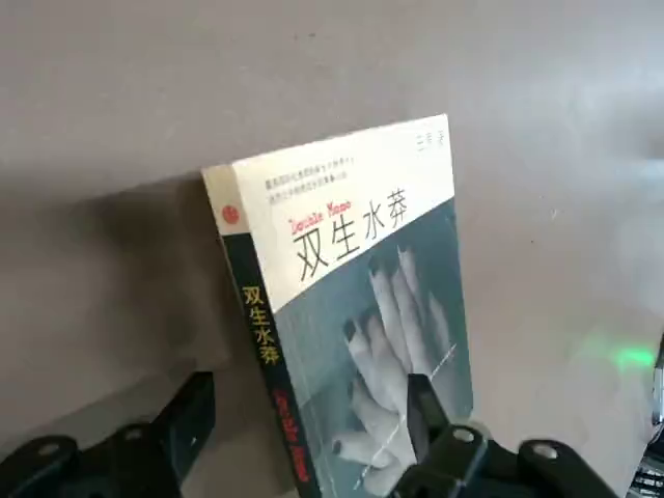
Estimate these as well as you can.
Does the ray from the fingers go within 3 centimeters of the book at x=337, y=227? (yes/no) No
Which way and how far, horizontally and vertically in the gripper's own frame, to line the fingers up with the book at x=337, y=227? It's 10 millimeters to the right and 60 millimeters up.
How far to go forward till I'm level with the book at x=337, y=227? That'd be 14 millimeters.
